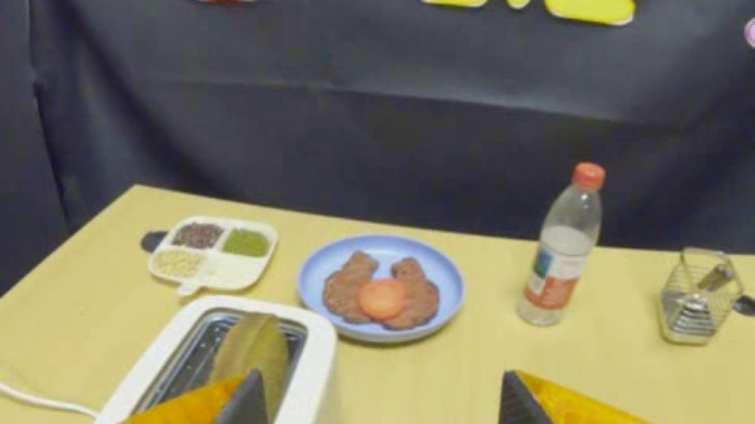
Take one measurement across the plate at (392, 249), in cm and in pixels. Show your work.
True span ≈ 19.9 cm
Opposite edges: (299, 289), (463, 289)
Span in pixels = 463 − 299 = 164 px
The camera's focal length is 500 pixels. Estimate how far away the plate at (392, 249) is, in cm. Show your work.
Distance = focal length × true span / span in pixels = 500 × 19.9 / 164 = 60.7 cm
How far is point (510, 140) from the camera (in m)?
0.818
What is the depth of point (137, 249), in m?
0.611
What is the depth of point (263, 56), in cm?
77.1
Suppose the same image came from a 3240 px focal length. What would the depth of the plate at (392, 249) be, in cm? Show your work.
Distance = focal length × true span / span in pixels = 3240 × 19.9 / 164 = 393.1 cm
